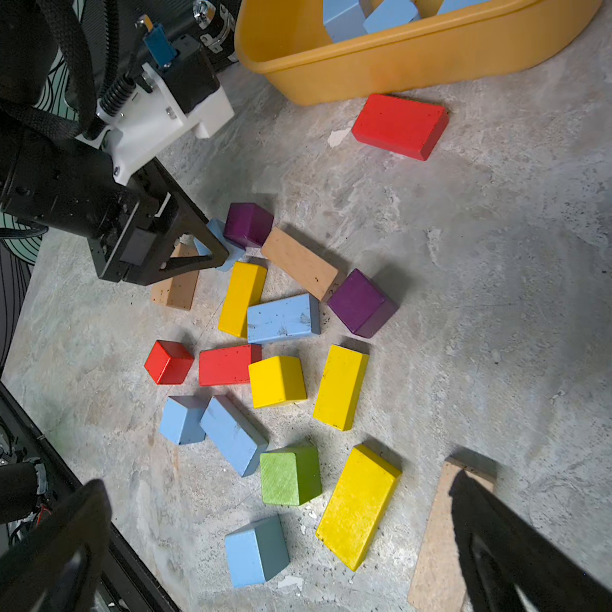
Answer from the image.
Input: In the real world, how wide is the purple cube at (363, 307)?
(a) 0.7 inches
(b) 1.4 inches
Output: (b)
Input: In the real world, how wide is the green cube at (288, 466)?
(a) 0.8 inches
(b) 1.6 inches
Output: (b)
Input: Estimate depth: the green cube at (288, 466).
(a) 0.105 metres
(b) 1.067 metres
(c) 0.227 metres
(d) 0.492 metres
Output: (c)
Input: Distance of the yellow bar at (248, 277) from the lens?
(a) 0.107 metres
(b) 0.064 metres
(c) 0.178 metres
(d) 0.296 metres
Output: (d)
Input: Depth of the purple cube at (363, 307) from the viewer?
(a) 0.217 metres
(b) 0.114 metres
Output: (a)
